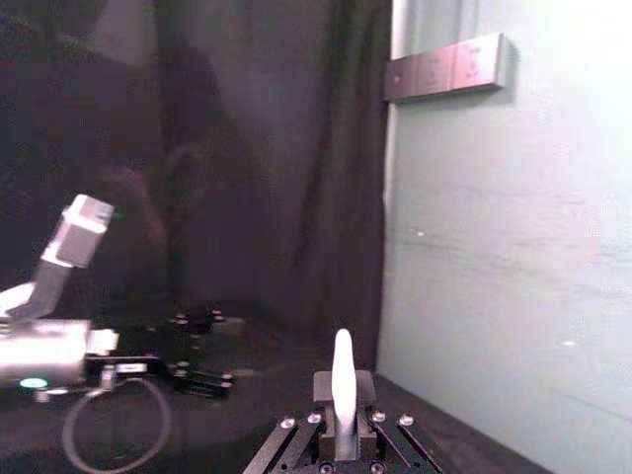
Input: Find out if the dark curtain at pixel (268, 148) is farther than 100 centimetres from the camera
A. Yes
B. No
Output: B. No
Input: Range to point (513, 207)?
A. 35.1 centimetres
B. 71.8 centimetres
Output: B. 71.8 centimetres
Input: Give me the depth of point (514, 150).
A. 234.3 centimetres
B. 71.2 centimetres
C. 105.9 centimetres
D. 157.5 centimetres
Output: B. 71.2 centimetres
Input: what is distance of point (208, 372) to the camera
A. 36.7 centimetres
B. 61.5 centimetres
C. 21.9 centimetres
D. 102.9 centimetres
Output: A. 36.7 centimetres
